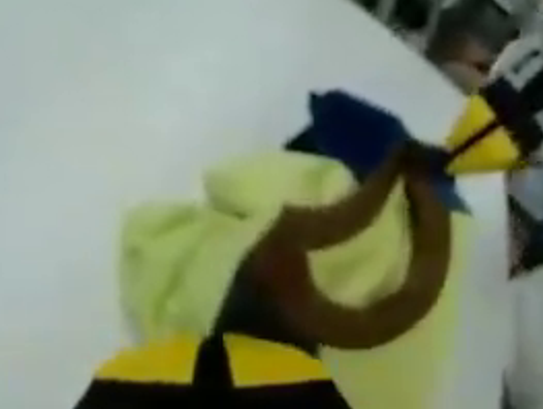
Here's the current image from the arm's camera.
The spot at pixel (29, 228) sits 6.8 in from the camera.
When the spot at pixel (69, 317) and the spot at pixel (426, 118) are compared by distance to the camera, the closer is the spot at pixel (69, 317).
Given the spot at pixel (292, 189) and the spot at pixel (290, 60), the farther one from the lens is the spot at pixel (290, 60).
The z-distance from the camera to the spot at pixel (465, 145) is 9.8 in.
